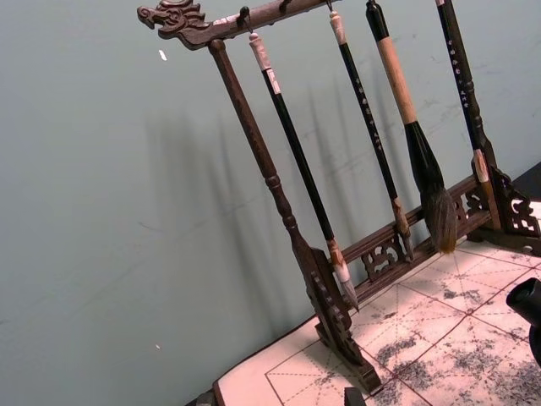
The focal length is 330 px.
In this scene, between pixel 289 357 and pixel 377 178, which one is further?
pixel 377 178

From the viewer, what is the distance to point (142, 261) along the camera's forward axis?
13.69 inches

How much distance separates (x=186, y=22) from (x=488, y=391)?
0.337 meters

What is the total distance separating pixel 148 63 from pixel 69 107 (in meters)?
0.086

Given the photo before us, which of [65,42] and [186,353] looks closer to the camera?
[65,42]

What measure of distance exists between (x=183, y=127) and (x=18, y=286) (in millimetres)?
217

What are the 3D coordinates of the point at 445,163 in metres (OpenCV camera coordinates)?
(0.247, -0.049, 0.474)

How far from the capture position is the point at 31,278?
312 mm

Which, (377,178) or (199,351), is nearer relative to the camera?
(199,351)

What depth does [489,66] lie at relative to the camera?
49.7cm

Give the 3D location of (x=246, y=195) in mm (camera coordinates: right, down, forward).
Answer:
(-29, -3, 380)

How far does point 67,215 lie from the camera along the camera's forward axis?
31.8 cm

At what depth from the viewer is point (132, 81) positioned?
32.7 centimetres

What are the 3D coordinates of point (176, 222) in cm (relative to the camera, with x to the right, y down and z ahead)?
(-10.2, 2.7, 35.7)

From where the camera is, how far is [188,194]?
0.358m

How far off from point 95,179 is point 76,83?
9.1cm

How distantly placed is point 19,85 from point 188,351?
0.312 metres

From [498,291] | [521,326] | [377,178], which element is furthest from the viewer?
[377,178]

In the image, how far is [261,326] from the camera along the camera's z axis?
0.398m

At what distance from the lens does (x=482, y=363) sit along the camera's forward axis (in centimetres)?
23.4

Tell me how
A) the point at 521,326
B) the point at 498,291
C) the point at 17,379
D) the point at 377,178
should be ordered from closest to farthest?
the point at 521,326 < the point at 498,291 < the point at 17,379 < the point at 377,178

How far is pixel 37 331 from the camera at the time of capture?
319 mm

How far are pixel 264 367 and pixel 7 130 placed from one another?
0.309 m
